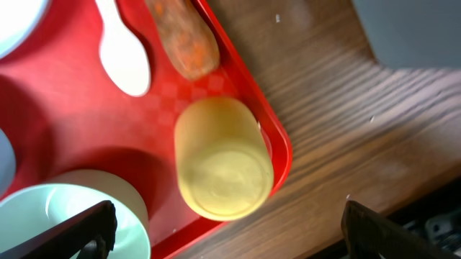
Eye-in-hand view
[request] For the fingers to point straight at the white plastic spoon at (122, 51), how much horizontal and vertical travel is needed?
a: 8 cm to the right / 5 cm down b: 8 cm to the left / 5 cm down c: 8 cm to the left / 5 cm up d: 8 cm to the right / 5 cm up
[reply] c
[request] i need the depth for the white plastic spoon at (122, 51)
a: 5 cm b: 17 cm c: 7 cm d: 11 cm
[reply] b
